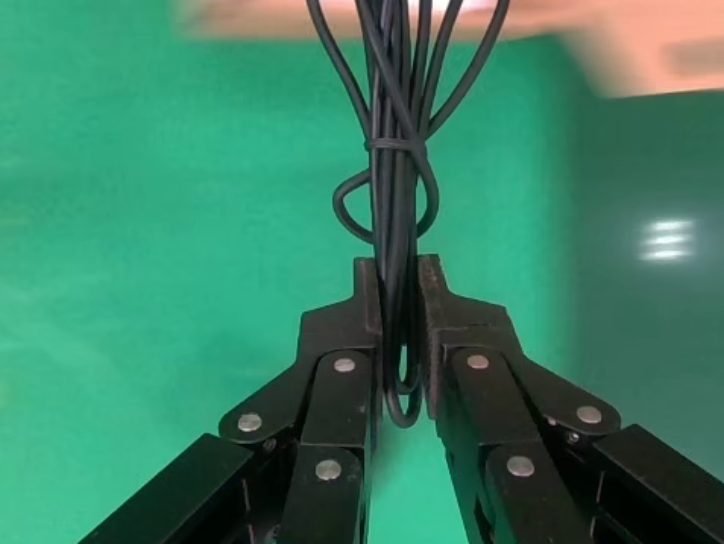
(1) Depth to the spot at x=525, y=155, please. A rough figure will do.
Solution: About 0.38 m from the camera.
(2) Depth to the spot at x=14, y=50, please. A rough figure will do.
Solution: About 0.27 m from the camera.
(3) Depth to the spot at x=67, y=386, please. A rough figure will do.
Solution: About 0.29 m from the camera.
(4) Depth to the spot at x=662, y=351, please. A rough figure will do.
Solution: About 0.44 m from the camera.
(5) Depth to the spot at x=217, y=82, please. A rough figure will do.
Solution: About 0.31 m from the camera.
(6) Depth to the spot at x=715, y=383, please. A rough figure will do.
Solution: About 0.46 m from the camera.
